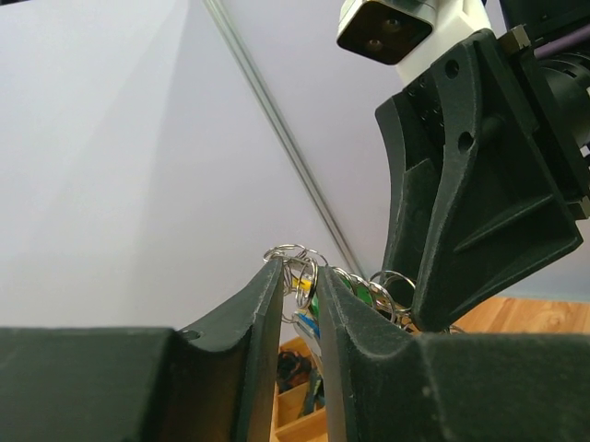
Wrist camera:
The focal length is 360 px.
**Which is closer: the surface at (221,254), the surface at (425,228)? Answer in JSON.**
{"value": "surface at (425,228)"}

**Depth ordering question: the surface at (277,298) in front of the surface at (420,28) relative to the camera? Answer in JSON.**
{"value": true}

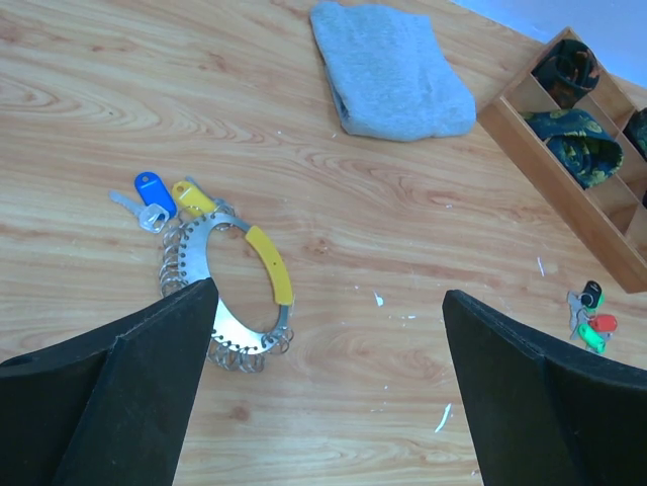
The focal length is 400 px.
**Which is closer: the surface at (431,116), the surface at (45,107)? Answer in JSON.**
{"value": "surface at (45,107)"}

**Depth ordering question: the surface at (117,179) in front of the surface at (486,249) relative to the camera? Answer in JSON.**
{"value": true}

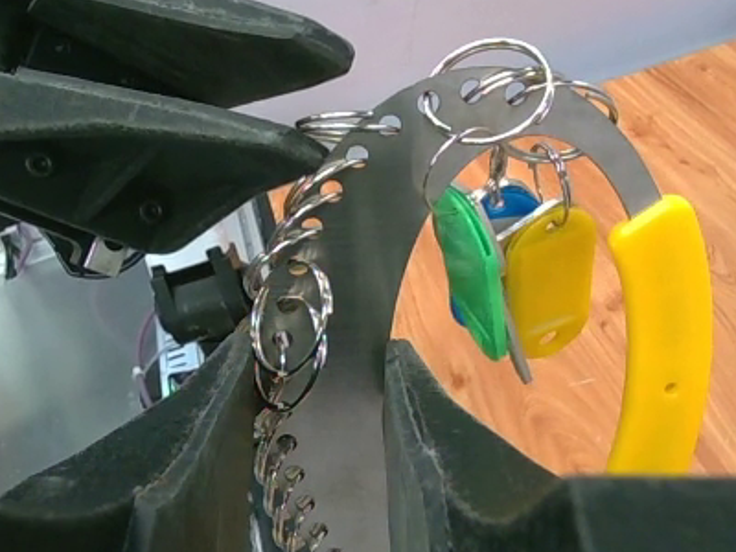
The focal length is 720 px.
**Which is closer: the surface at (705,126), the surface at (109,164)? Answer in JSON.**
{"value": "surface at (109,164)"}

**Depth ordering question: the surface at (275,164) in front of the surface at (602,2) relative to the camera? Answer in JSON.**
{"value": true}

